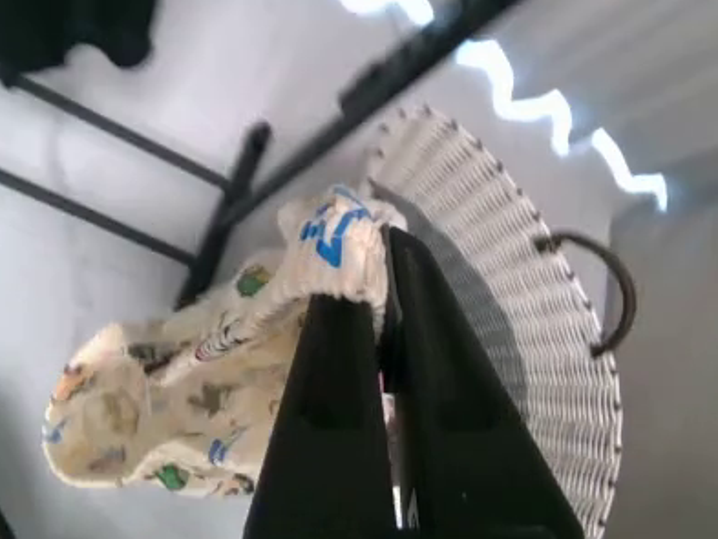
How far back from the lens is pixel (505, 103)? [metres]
1.29
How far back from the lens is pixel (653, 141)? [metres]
1.26
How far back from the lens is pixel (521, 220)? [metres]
0.67
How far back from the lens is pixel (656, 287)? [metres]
1.31
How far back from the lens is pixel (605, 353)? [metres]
0.65
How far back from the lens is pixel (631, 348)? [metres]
1.30
